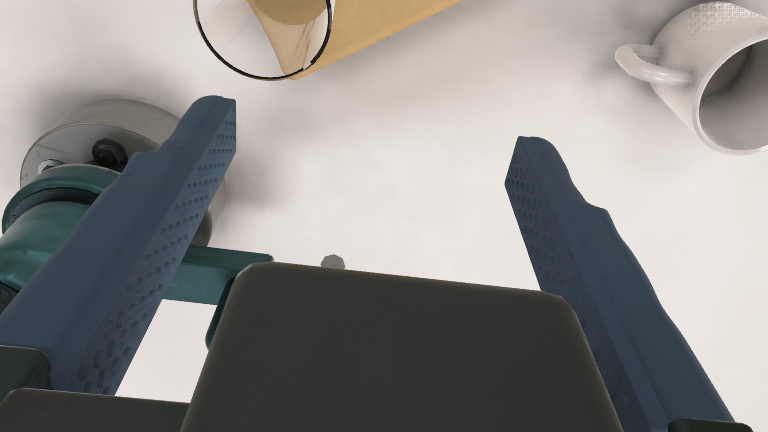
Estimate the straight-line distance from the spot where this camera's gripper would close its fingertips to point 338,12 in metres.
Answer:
0.218

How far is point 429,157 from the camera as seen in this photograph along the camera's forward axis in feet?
1.530

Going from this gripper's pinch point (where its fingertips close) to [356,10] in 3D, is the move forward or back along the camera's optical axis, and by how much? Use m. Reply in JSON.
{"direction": "forward", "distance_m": 0.188}

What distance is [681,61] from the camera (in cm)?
36.7

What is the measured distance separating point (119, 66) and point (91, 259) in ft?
1.270

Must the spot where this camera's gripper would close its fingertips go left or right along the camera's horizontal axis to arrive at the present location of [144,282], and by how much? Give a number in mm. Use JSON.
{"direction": "left", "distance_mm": 40}

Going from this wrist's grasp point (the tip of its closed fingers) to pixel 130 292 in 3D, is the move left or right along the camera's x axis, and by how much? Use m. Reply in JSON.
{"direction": "left", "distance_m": 0.039}

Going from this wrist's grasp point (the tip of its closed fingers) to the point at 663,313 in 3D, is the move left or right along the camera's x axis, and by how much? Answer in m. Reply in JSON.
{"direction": "right", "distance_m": 0.054}

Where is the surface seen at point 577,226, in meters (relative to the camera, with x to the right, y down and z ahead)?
(0.043, 0.002, 0.125)

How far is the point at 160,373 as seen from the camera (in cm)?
61.5

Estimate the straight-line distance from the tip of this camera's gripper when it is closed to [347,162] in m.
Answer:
0.305

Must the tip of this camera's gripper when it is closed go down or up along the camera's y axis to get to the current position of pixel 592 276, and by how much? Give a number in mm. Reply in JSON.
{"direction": "down", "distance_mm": 33}

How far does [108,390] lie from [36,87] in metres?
0.436

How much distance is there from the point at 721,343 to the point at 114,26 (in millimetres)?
623

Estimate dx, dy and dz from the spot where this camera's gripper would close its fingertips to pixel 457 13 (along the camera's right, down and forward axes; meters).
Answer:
(0.055, -0.123, 0.236)

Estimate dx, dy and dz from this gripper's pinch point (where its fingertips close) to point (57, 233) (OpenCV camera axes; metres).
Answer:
(-0.195, 0.032, 0.176)

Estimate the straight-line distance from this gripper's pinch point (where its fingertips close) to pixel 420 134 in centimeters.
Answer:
29.3

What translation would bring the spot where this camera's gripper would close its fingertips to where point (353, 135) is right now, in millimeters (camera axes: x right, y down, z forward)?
(-22, -43, 290)

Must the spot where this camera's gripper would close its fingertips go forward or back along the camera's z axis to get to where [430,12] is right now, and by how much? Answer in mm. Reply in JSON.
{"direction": "forward", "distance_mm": 189}

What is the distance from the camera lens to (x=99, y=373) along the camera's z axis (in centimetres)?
8.6
